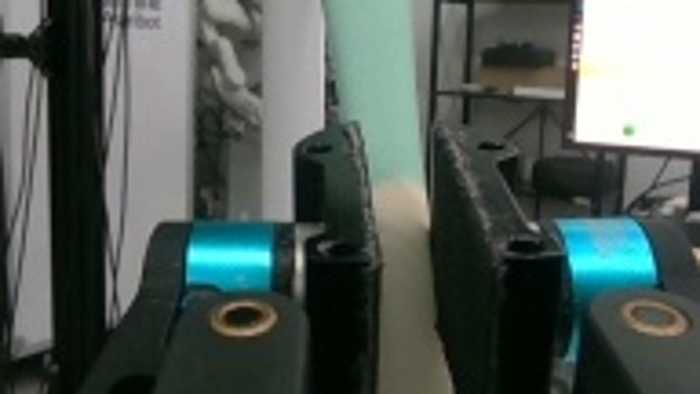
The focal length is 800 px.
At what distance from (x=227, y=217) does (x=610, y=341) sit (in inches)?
131.50

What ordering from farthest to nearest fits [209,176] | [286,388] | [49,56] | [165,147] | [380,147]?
[209,176] > [165,147] > [49,56] > [380,147] > [286,388]

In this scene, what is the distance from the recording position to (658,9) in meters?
1.639

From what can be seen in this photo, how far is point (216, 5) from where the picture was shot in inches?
116.47

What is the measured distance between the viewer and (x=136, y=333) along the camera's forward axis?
75 millimetres

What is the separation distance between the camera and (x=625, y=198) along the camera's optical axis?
9.830ft

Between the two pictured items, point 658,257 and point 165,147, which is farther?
point 165,147

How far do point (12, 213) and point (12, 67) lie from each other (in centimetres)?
32.3

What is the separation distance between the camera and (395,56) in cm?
15.5

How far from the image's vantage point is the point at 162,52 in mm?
2484

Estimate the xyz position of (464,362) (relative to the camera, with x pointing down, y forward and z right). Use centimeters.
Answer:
(1.8, 8.8, 1.2)

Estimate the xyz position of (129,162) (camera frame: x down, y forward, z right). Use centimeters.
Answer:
(-10.7, 240.4, -67.7)

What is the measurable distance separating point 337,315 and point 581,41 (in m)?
1.759

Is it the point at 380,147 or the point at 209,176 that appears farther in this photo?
the point at 209,176

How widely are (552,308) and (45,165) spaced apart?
1687mm

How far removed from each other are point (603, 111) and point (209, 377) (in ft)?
5.802

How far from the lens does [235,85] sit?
293.3 centimetres

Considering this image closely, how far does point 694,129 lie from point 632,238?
1.704 m

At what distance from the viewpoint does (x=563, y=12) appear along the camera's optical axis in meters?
3.112

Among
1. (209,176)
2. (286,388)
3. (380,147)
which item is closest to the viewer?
(286,388)

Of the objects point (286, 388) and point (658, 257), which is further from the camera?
point (658, 257)

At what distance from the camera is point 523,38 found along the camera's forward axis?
3.209 meters

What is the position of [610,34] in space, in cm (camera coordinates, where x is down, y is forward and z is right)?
(-34.7, 169.5, 55.3)
